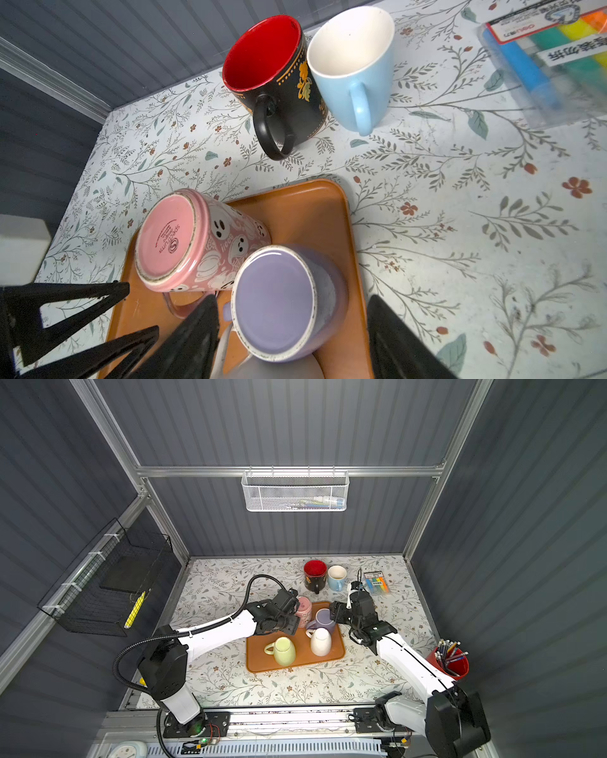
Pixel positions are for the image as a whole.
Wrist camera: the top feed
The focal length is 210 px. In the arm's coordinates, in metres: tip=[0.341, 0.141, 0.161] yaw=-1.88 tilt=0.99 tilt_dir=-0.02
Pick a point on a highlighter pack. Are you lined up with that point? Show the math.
Highlighter pack: at (541, 59)
Where the gripper would land if it went straight down: (338, 302)
Error right in the picture ≈ 0.215 m
Error up in the picture ≈ 0.195 m
Picture right, in the arm's axes = (cos(yaw), sin(yaw)) = (cos(-1.88), sin(-1.88)) = (-0.304, -0.953)
Picture up, in the arm's axes = (-sin(yaw), cos(yaw)) = (0.953, -0.304)
Move = error right * picture right + error up * picture up = 0.215 * (-0.304, -0.953) + 0.195 * (0.953, -0.304) = (0.120, -0.264) m
New position = tip + move = (0.341, 0.141) + (0.120, -0.264) = (0.461, -0.123) m
Distance to move = sqrt(0.120^2 + (-0.264)^2) = 0.290 m
Lined up (within 0.02 m)? 0.290 >= 0.02, so no
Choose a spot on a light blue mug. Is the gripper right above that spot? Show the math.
Light blue mug: at (358, 82)
Where the gripper would land if it went straight down: (338, 302)
Error right in the picture ≈ 0.048 m
Error up in the picture ≈ 0.166 m
Picture right, in the arm's axes = (cos(yaw), sin(yaw)) = (cos(-1.88), sin(-1.88)) = (-0.304, -0.953)
Picture up, in the arm's axes = (-sin(yaw), cos(yaw)) = (0.953, -0.304)
Move = error right * picture right + error up * picture up = 0.048 * (-0.304, -0.953) + 0.166 * (0.953, -0.304) = (0.144, -0.096) m
New position = tip + move = (0.341, 0.141) + (0.144, -0.096) = (0.485, 0.045) m
Distance to move = sqrt(0.144^2 + (-0.096)^2) = 0.173 m
Lined up (within 0.02 m)? 0.173 >= 0.02, so no
